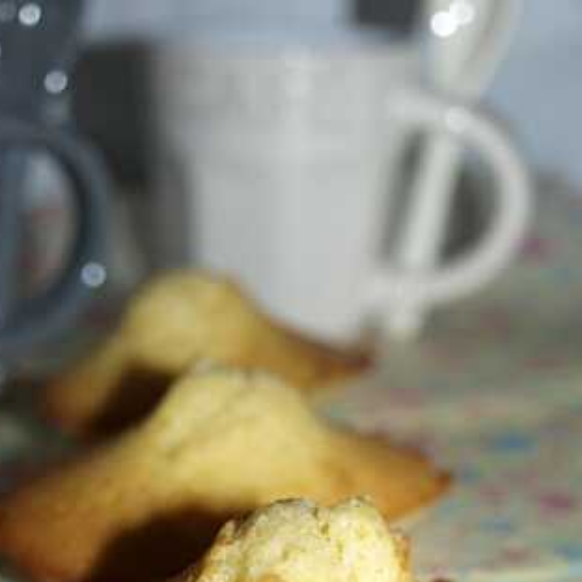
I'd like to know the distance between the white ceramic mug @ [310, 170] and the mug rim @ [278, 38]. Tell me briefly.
approx 4.1 cm
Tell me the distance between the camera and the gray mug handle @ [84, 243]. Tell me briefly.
Maybe 46.9 cm.
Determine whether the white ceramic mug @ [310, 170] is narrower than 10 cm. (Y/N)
Y
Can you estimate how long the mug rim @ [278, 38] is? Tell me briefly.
About 5.8 cm.
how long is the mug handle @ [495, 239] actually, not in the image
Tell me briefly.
Roughly 5.1 cm.
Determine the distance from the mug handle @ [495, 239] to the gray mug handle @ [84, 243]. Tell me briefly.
Somewhere around 11.8 cm.
